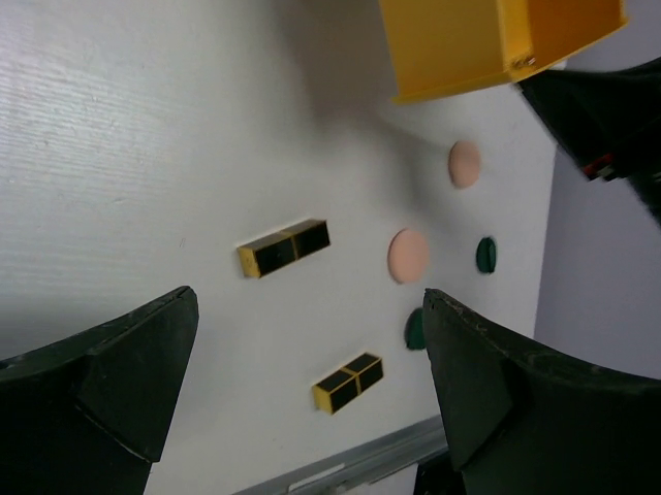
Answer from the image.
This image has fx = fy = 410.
Please report the distance between the lens and point 314,480. Tell me briefly.

That's 15.3 inches.

I'd like the distance from the camera to point 104,305. Tell me briefly.

Its depth is about 9.9 inches.

What's the straight distance from point 137,147 over to point 282,27? Tell me briefly.

Looks like 5.9 inches.

I'd like to know the distance between point 104,305 and point 497,411. Tell me briefly.

9.4 inches

Next, the distance between point 314,480 and point 584,84. Tell me briefly.

It comes to 15.8 inches.

